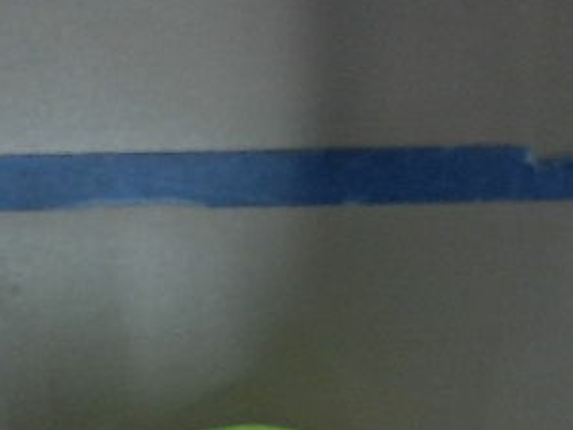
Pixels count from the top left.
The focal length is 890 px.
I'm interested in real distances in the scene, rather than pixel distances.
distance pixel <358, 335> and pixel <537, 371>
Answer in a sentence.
I get 34 mm.
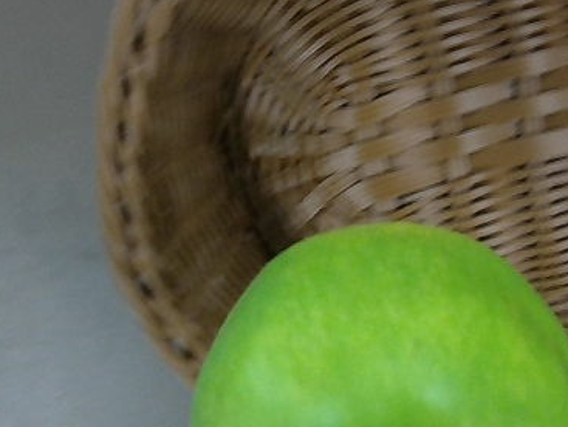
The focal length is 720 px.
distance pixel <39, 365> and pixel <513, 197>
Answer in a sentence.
I get 214 mm.
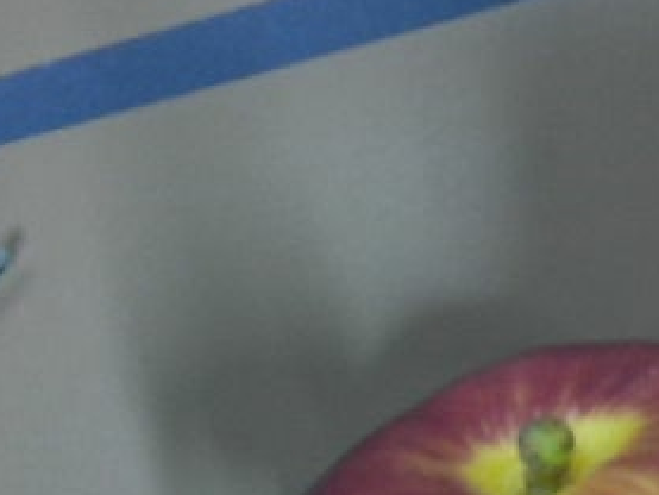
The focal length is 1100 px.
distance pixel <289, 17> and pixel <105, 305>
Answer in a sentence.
I get 52 mm.
